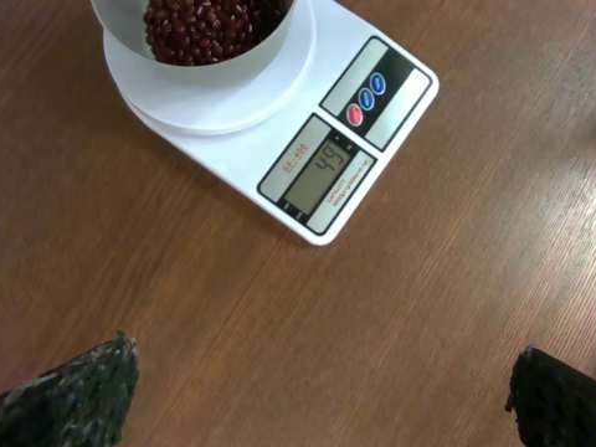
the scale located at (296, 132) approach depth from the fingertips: 0.208m
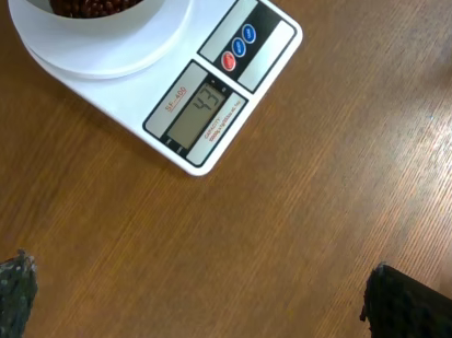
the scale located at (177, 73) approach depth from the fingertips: 0.209m
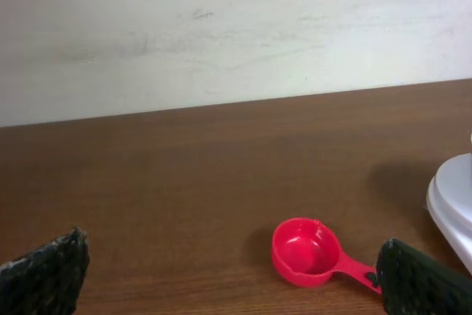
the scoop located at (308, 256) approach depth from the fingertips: 0.140m
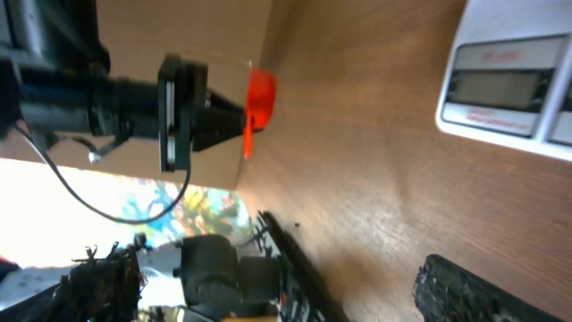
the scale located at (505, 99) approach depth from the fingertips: 0.107m
